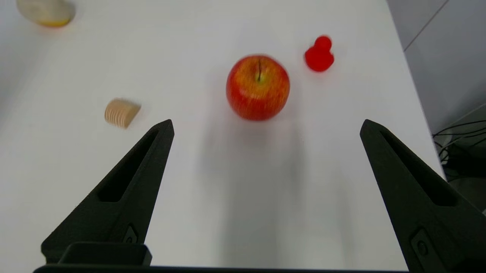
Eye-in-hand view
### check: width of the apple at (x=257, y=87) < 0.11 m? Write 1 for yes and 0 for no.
1

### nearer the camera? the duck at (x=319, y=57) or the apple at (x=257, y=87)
The apple.

